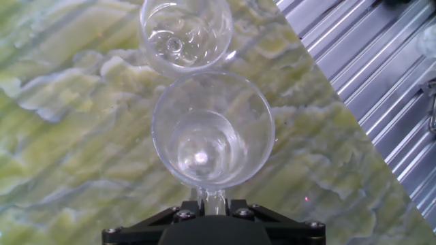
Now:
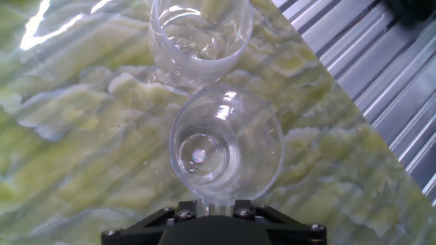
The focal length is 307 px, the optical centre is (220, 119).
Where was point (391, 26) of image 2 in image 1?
[375, 5]
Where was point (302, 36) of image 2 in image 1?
[286, 17]
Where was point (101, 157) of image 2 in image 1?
[97, 135]
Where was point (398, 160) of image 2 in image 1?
[366, 134]
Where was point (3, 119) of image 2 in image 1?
[6, 102]
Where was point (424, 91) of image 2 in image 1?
[397, 70]
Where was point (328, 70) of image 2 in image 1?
[309, 51]
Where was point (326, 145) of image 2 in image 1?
[301, 122]
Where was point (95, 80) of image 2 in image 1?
[87, 64]
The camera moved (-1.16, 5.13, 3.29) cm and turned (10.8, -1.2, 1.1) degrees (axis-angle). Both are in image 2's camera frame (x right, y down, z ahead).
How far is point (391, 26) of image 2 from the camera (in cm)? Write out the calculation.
Match in image 1: (375, 5)
Lens distortion: small
With the camera's turn undone = (375, 5) rotated by (-10.8, 1.2, -1.1) degrees = (373, 64)
Disparity in y = 64 - 26 = 38 px
Pixels from centre = 64 - 119 = -55 px
Depth = (focal length * move down - pixels from centre * move ahead) / disparity = (307 * 5.13 - (-55) * 3.29) / 38 = (1574.91 - (-180.95)) / 38 = 1755.86 / 38 = 46.2 cm
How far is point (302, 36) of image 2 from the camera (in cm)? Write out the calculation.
Match in image 1: (286, 17)
Lens distortion: small
With the camera's turn undone = (286, 17) rotated by (-10.8, 1.2, -1.1) degrees = (288, 77)
Disparity in y = 77 - 36 = 41 px
Pixels from centre = 77 - 119 = -42 px
Depth = (focal length * move down - pixels from centre * move ahead) / disparity = (307 * 5.13 - (-42) * 3.29) / 41 = (1574.91 - (-138.18)) / 41 = 1713.09 / 41 = 41.8 cm
